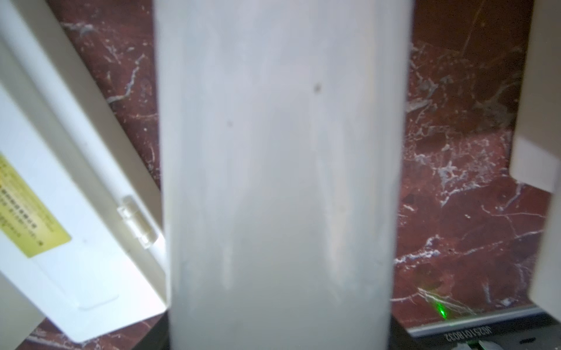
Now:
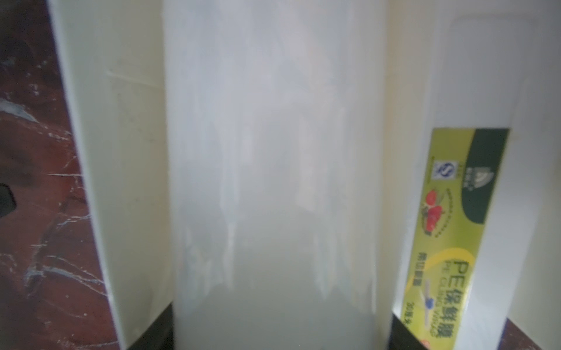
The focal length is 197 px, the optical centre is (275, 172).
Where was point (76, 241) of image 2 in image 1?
out of view
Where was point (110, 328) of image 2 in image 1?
out of view
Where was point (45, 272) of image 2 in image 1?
out of view
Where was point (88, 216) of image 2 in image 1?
out of view
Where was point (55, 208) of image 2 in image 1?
out of view
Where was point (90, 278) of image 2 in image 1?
out of view
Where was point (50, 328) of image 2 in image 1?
out of view
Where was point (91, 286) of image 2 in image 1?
out of view
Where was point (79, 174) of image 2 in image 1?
out of view
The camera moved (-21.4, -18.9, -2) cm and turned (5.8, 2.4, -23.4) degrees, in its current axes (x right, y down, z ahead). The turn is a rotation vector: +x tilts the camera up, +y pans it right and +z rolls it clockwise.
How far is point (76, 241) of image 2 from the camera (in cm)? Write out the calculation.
Match in image 1: out of view, so can't triangulate
Estimated depth ≈ 13.5 cm
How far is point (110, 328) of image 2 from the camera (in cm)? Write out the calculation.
Match in image 1: out of view, so can't triangulate
Estimated depth ≈ 15.1 cm
